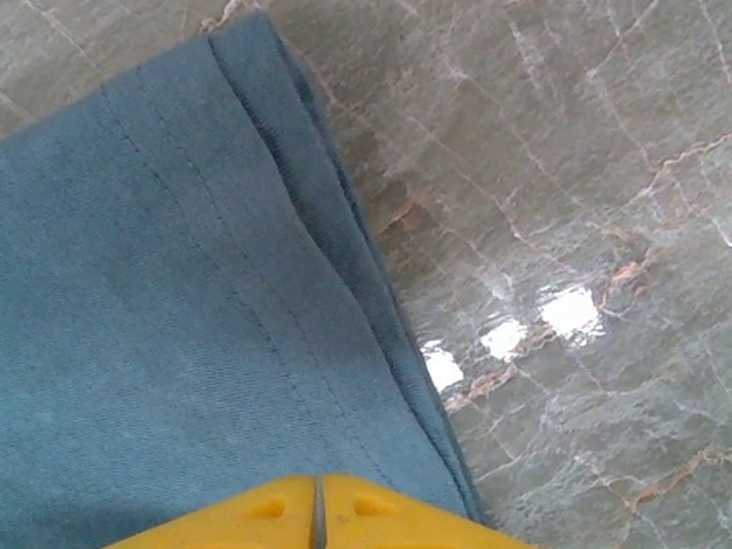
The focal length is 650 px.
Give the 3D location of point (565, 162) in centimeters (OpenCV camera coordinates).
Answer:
(3.7, -2.1, 12.3)

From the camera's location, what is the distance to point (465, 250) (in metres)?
0.126

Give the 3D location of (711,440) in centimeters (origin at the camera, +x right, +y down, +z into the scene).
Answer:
(7.3, 3.5, 14.3)

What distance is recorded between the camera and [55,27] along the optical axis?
10.8 centimetres

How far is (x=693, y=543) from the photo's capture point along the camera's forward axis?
15.1cm

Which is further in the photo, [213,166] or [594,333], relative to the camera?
[594,333]

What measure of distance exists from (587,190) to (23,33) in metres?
0.106

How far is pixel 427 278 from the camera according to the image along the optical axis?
12.7 cm

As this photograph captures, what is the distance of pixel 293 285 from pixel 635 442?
3.27 inches

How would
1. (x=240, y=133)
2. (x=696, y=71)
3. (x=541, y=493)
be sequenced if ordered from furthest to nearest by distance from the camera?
(x=541, y=493) → (x=696, y=71) → (x=240, y=133)

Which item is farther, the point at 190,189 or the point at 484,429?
the point at 484,429

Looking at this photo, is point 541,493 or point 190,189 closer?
point 190,189

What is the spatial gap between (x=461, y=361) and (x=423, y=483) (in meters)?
0.025

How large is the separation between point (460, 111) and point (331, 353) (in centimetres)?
5.0

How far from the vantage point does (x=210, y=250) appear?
0.108m

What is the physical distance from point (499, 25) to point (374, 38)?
0.073 feet

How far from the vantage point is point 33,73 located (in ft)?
0.362

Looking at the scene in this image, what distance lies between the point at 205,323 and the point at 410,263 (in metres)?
0.041

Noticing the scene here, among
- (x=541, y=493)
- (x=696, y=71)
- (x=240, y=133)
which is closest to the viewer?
(x=240, y=133)

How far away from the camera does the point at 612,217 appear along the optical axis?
0.415ft

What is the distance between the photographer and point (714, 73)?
0.120 m

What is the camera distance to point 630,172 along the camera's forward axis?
12.4cm

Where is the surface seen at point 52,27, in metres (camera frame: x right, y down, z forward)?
(-0.055, -0.043, 0.108)
